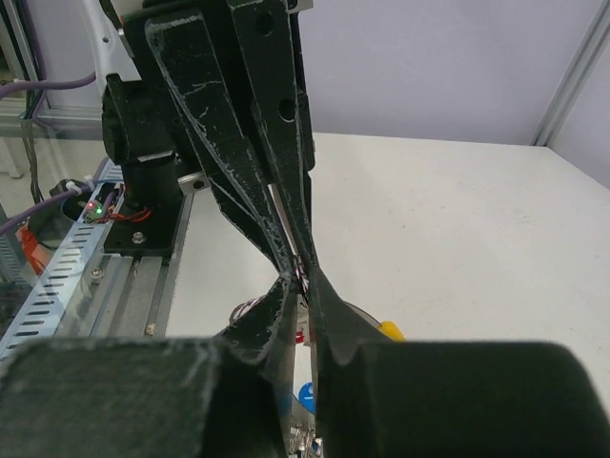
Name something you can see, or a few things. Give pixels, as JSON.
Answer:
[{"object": "blue tag", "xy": [305, 393]}]

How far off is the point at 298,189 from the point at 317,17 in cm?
58.1

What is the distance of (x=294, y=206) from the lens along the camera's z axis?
15.8 centimetres

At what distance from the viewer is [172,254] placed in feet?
1.316

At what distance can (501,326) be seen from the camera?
1.204ft

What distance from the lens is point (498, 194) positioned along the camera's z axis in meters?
0.588

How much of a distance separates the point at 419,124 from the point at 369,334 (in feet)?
2.516

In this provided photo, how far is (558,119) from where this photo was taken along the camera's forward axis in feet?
2.557

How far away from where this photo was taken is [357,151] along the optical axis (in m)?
0.654

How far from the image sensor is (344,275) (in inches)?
15.77

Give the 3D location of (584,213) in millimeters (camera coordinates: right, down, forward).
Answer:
(430, -28, 567)

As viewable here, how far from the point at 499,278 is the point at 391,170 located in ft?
0.837

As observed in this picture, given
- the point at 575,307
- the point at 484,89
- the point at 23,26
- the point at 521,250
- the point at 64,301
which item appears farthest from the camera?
the point at 484,89

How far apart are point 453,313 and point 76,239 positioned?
1.335ft

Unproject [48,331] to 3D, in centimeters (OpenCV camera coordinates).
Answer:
(-21.8, 8.4, 31.0)

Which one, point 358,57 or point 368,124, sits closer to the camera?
point 358,57

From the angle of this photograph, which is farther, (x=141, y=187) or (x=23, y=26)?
(x=23, y=26)

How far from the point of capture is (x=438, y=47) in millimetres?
682
